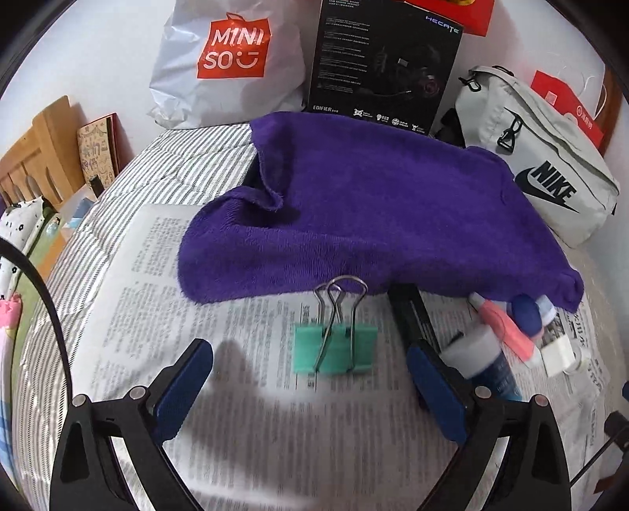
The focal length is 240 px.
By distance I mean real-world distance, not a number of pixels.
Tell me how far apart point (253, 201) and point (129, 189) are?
178 mm

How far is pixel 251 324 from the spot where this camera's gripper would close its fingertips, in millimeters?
33

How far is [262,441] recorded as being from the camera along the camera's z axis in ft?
0.31

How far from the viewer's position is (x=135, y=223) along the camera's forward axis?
16.2cm

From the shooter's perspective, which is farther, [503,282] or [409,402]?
[503,282]

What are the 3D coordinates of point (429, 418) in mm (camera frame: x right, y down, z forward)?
(66, 80, 105)

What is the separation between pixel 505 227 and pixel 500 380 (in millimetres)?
218

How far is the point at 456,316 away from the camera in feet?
0.48

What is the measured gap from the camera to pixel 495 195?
0.25 m

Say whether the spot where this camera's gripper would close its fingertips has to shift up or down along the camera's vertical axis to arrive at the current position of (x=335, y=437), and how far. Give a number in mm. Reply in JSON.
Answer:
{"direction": "down", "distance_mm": 45}

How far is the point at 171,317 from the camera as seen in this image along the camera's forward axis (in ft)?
0.41

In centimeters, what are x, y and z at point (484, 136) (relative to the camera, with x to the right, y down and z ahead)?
(27.0, -21.2, 25.7)

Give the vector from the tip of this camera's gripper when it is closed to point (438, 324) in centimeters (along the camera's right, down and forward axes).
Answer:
(8.5, -0.1, 1.1)

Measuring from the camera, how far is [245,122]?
0.29 m

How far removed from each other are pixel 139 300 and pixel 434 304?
7.75 inches

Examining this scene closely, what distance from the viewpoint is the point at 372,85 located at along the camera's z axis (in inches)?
10.77

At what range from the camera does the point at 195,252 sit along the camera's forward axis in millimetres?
121

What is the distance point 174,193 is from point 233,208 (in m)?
0.11

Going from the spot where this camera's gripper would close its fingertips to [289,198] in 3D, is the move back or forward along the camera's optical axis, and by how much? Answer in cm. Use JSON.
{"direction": "forward", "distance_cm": 5.5}

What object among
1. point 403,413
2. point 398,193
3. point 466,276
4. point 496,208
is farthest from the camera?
point 496,208

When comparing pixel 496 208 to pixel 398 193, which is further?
pixel 496 208

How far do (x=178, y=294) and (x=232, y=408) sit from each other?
76 millimetres

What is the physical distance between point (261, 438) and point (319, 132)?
28.3cm

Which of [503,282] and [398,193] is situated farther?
[398,193]

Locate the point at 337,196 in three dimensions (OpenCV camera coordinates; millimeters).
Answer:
(23, -65, 196)

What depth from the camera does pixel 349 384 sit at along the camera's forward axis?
0.12 m

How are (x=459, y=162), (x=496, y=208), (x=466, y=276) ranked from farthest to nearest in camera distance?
(x=459, y=162), (x=496, y=208), (x=466, y=276)
